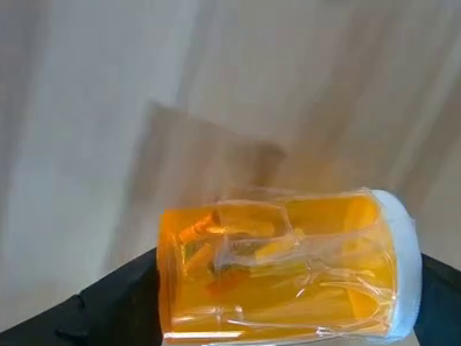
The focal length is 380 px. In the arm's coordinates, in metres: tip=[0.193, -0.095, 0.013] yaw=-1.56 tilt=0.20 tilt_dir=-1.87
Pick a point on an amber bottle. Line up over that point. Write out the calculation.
Amber bottle: pixel (281, 270)
Going straight down, the gripper lands at: (294, 269)
Gap right in the image: about -0.009 m
Gap up in the image: about 0.012 m
Image right, in the arm's axes = (cos(yaw), sin(yaw)) = (cos(-1.56), sin(-1.56)) = (0.011, -1.000)
Image up, in the arm's axes = (-sin(yaw), cos(yaw)) = (1.000, 0.011)
Move = gap right * image right + gap up * image up = -0.009 * (0.011, -1.000) + 0.012 * (1.000, 0.011) = (0.012, 0.009) m
Goal = tip + move = (0.193, -0.095) + (0.012, 0.009) = (0.205, -0.086) m
Distance to move = sqrt(0.012^2 + 0.009^2) = 0.015 m
Lined up before the move (within 0.02 m)? 0.015 < 0.02, so yes
